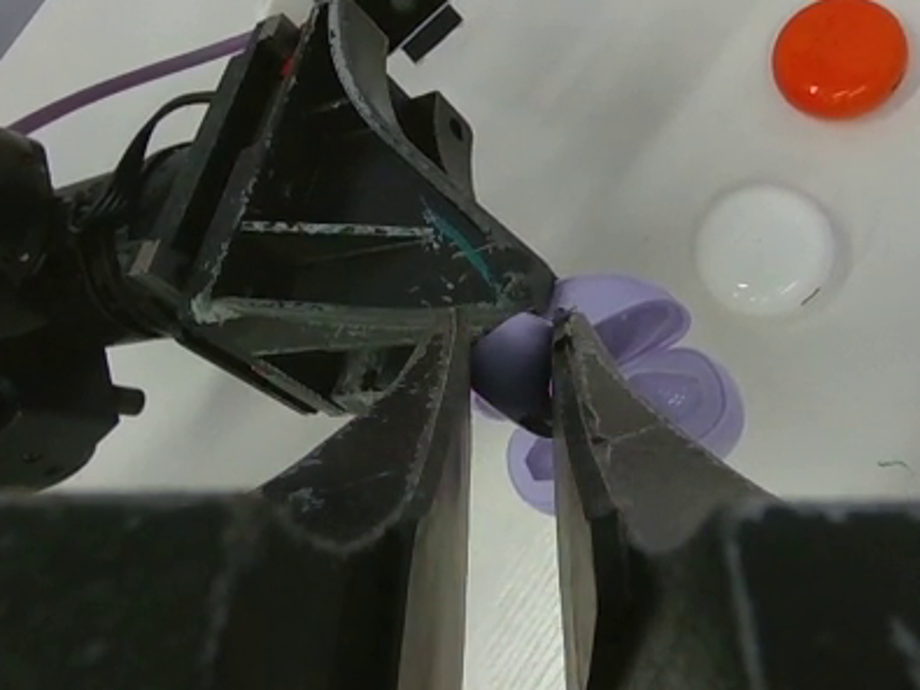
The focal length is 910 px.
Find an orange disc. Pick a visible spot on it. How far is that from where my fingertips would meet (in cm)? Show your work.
Where the fingertips would meet: pixel (515, 329), depth ≈ 14.9 cm
Orange disc: pixel (839, 59), depth ≈ 33.5 cm
Forward = object depth - fingertip depth = 33.5 - 14.9 = 18.6 cm
Right of the fingertips ≈ 11.8 cm
Down from the fingertips ≈ -7.9 cm
Straight-line distance = √(forward² + right² + down²) = √(18.6² + 11.8² + (-7.9)²) = 23.4 cm
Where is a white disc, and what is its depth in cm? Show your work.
Pixel: (767, 241)
Edges: (695, 251), (834, 251)
Size in pixels = 834 - 695 = 139 px
True size ≈ 5.1 cm
Distance = focal length · true size / size in pixels = 910 · 5.1 / 139 = 33.4 cm
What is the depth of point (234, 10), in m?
0.526
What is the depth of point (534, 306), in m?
0.177
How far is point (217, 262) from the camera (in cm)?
20.5
